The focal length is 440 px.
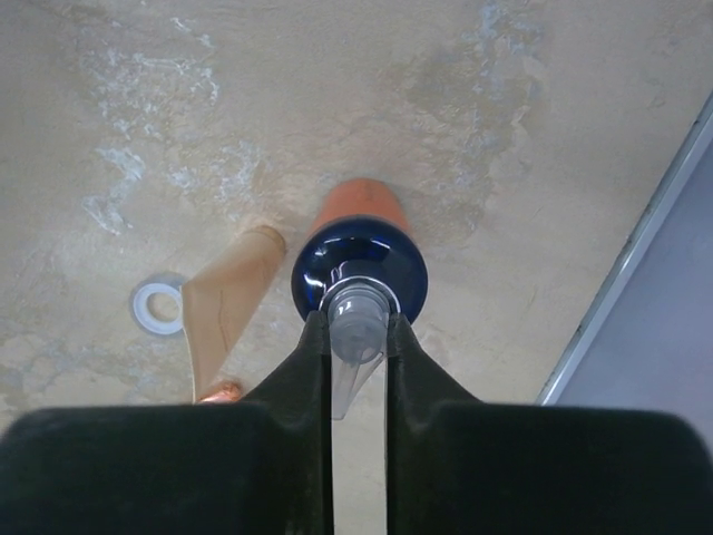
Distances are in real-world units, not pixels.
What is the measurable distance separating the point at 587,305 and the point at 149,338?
13.12 inches

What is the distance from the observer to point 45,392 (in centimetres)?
34.7

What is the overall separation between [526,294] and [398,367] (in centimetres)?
25.6

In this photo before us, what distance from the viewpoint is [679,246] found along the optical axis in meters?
0.315

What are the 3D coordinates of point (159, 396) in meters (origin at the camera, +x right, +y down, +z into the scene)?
(-0.164, 0.099, 0.349)

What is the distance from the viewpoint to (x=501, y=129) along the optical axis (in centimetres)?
28.7

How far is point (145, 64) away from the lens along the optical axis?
0.890 feet

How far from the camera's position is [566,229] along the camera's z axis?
0.309 meters

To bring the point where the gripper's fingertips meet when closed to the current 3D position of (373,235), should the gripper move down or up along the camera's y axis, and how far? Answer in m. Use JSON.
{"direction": "up", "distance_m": 0.030}

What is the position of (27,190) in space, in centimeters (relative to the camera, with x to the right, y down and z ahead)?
(-23.0, -5.7, 29.5)

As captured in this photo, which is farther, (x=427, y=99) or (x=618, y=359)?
(x=618, y=359)

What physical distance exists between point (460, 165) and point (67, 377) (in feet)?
1.118

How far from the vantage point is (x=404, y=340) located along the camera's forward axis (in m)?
0.115

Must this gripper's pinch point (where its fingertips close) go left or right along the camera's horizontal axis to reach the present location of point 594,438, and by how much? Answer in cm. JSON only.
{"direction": "right", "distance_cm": 1.8}

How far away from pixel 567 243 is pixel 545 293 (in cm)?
4.0

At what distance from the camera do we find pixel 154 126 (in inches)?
11.14

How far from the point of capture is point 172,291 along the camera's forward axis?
0.317 m

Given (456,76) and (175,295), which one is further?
(175,295)

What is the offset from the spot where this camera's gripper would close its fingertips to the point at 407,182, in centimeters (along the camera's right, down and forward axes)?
(3.0, -7.7, 14.7)

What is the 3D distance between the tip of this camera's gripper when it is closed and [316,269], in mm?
32

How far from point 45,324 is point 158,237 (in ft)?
0.387

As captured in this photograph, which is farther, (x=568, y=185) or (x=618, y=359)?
(x=618, y=359)

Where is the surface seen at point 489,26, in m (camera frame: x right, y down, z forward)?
(0.077, -0.152, 0.267)

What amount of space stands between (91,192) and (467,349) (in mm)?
293

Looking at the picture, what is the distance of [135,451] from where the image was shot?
0.032 m
